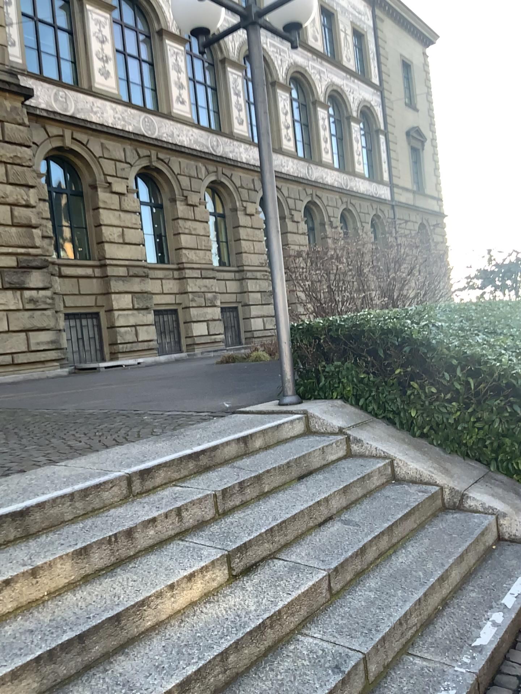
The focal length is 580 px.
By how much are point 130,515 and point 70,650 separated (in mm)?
749

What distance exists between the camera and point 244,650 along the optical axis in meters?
2.19

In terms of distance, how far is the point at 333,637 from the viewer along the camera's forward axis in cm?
233

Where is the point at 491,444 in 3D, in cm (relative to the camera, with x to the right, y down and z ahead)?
(164, 74, 411)

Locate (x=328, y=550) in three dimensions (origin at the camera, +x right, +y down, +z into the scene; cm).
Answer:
(34, 104, 286)

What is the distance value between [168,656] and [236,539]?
0.74 metres

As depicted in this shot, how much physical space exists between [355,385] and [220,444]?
5.14ft

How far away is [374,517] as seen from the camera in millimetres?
3230

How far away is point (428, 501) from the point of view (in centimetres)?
357

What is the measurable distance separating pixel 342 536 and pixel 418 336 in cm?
199

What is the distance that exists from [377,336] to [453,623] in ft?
8.12

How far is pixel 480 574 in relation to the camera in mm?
3061

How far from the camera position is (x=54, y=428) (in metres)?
4.41

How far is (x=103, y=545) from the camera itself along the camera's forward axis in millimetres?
2521

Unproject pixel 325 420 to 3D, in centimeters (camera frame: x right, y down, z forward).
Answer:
(50, 61, 441)

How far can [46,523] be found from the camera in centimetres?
260

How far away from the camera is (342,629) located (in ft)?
7.81

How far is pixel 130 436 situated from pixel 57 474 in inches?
40.5
